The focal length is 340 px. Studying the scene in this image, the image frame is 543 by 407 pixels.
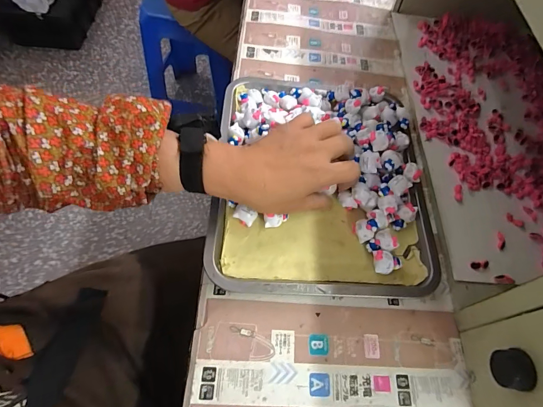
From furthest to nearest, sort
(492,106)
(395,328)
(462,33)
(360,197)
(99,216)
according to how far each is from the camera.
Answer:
(99,216) → (462,33) → (492,106) → (360,197) → (395,328)

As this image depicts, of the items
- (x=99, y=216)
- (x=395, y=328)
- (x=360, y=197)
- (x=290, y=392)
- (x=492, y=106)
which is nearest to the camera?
(x=290, y=392)

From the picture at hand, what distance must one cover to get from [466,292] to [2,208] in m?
0.478

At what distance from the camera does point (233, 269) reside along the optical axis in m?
0.374

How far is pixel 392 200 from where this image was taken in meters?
0.398

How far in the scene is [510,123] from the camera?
515 millimetres

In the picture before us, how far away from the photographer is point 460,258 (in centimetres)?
39.7

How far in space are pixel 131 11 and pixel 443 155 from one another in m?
1.933

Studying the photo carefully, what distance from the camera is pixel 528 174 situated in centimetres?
46.3

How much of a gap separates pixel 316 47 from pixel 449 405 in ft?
1.754

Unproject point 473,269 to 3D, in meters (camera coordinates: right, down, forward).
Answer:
(0.235, 0.076, 0.387)

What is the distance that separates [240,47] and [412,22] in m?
0.330

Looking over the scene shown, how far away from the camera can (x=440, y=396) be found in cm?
33.6

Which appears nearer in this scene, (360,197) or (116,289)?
(360,197)

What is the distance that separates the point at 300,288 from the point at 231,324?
0.258ft

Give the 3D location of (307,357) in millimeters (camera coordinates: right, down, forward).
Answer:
(37, 154, 343)

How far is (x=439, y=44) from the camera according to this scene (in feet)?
1.958

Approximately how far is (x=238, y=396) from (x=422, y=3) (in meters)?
0.716

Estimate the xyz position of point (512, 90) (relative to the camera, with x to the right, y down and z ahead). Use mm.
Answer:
(407, -190, 558)

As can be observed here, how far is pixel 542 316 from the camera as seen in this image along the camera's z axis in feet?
0.845

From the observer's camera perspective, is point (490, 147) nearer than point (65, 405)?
No

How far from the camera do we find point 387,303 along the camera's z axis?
37.6cm
